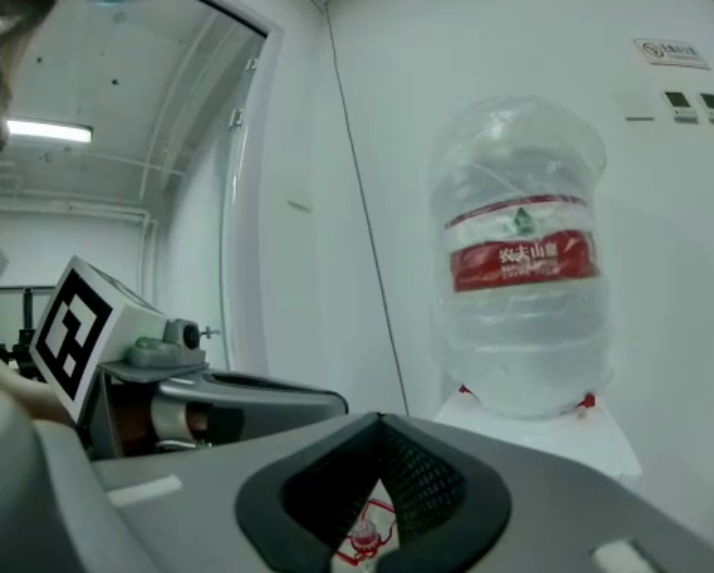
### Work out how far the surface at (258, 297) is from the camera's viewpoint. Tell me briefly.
From the lens, the surface at (258, 297) is about 592 millimeters away.

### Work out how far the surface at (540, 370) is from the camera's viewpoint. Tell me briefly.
From the lens, the surface at (540, 370) is about 196 millimeters away.

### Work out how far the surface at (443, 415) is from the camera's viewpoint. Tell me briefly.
From the lens, the surface at (443, 415) is about 333 millimeters away.

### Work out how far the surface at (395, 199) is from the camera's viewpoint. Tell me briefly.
From the lens, the surface at (395, 199) is about 578 millimeters away.

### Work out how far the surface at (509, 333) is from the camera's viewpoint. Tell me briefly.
From the lens, the surface at (509, 333) is about 214 millimeters away.

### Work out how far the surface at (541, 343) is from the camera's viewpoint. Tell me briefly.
From the lens, the surface at (541, 343) is about 192 millimeters away.

